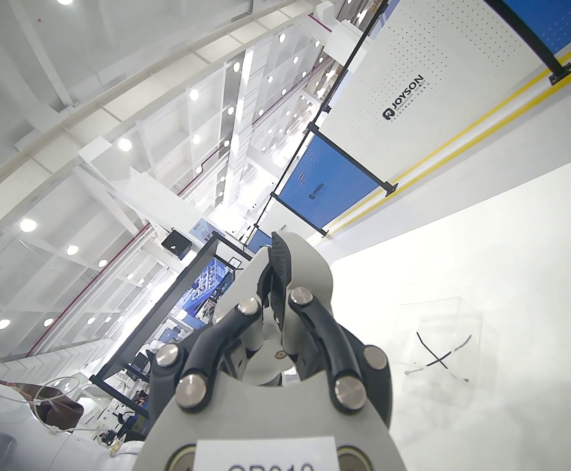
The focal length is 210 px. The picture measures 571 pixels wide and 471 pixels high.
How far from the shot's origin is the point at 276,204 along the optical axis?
11.751ft

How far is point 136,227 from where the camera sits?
392.4cm

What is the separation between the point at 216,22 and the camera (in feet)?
10.488

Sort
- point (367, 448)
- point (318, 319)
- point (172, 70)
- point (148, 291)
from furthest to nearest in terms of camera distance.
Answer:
point (148, 291) → point (172, 70) → point (318, 319) → point (367, 448)

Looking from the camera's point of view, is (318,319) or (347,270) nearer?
(318,319)

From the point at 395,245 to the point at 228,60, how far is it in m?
4.259

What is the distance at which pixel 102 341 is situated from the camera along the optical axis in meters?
4.424

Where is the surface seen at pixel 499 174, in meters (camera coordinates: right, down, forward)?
(1.213, -0.315, 1.065)

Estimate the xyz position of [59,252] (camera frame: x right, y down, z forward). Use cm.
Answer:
(-300.1, 27.2, 292.9)

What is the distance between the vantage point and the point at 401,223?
165.4 cm

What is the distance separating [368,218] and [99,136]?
301.6cm

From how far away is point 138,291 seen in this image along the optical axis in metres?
4.710

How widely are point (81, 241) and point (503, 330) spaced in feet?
14.232

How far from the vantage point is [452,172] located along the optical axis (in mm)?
1464

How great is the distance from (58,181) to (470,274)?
3.384 m

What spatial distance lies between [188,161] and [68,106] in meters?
1.992

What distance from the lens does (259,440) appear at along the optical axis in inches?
1.96

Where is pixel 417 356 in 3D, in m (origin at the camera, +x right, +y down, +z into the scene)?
(0.205, 0.176, 0.298)

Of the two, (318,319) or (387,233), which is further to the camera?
(387,233)

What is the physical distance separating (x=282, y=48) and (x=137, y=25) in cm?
296.5

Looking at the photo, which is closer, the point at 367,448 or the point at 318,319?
the point at 367,448

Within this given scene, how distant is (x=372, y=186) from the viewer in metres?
2.276

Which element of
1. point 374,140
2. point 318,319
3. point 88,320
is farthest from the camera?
point 88,320
